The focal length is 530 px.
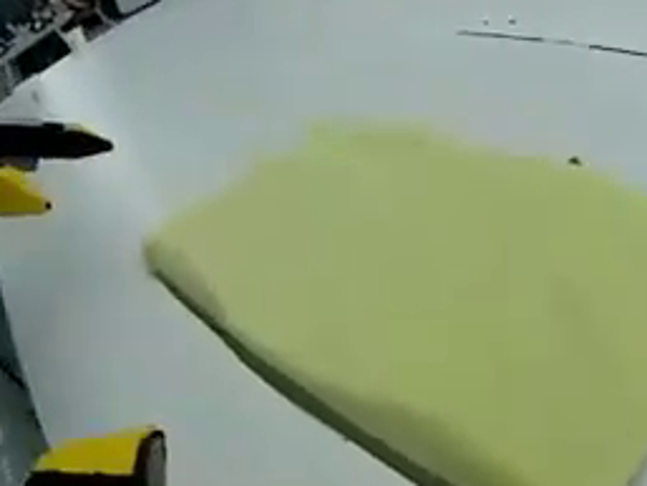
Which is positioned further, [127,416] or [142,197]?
[142,197]

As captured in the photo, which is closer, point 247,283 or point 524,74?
point 247,283

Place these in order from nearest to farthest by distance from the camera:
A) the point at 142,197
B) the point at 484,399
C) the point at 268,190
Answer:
the point at 484,399 → the point at 268,190 → the point at 142,197

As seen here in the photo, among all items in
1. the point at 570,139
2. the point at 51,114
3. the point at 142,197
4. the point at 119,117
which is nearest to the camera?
the point at 570,139

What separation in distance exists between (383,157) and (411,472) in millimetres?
250

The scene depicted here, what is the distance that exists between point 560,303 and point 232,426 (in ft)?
0.600

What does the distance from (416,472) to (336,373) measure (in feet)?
0.238

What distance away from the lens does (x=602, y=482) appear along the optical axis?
0.578 ft

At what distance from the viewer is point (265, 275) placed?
1.152ft

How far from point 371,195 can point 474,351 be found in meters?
0.156

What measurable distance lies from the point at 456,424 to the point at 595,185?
0.176 m

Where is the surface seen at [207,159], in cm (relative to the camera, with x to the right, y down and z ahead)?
(-11.9, -8.1, 52.7)

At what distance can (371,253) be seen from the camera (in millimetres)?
330

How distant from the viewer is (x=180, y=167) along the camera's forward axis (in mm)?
540

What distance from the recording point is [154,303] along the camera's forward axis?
379 millimetres

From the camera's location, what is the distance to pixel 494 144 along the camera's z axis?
0.378m

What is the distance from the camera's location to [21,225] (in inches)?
23.72

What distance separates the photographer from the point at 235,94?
2.141ft

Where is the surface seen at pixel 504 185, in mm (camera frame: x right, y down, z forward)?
(117, -37, 330)

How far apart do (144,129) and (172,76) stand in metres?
0.195

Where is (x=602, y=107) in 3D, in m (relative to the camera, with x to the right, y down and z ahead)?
(0.219, -0.108, 0.370)

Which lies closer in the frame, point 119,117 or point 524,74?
point 524,74

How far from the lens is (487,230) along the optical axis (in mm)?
306
